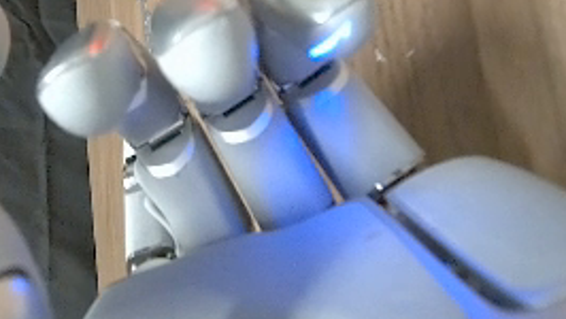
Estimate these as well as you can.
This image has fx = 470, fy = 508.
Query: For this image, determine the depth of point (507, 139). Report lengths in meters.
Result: About 0.144 meters.
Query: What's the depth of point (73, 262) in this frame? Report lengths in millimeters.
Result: About 571 millimeters.
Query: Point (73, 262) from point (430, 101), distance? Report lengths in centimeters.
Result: About 53.3 centimeters.
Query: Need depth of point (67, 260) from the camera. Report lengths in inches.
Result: About 22.3 inches.
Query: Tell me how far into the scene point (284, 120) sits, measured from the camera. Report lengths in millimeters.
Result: About 95 millimeters.
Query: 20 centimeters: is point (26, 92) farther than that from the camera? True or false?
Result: True.
